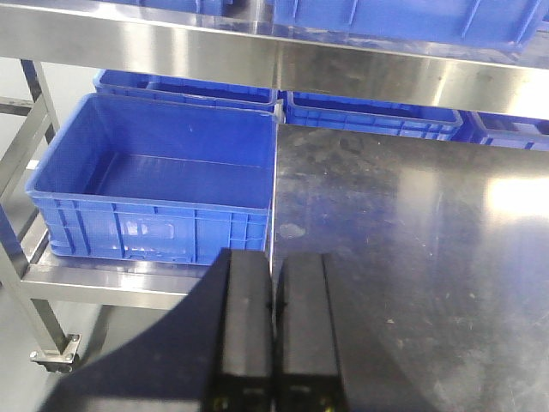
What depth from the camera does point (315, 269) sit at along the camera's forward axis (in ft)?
0.353

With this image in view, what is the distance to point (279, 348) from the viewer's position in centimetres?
8.5

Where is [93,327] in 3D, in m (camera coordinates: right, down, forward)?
(-0.448, 0.369, 1.118)

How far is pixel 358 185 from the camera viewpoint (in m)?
0.446

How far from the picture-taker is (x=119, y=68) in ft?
1.533

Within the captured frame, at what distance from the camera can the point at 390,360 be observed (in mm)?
78

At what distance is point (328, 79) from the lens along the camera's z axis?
1.551ft

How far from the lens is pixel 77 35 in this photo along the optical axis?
445 millimetres

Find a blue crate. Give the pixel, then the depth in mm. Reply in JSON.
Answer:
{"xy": [155, 184], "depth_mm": 1004}

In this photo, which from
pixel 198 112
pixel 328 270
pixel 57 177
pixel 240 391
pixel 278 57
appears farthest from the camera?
pixel 198 112

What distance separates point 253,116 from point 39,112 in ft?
2.515

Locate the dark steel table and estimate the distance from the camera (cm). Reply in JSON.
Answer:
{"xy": [412, 241], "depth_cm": 39.5}

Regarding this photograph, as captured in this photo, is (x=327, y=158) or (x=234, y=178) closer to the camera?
(x=327, y=158)

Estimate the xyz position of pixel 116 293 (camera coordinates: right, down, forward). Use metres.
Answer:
(-0.273, 0.199, 0.787)

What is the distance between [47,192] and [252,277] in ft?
2.307

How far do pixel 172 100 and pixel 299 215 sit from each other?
0.687m

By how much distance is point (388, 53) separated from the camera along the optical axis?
451 millimetres

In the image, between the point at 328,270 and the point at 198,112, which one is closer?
the point at 328,270

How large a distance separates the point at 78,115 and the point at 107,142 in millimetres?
168
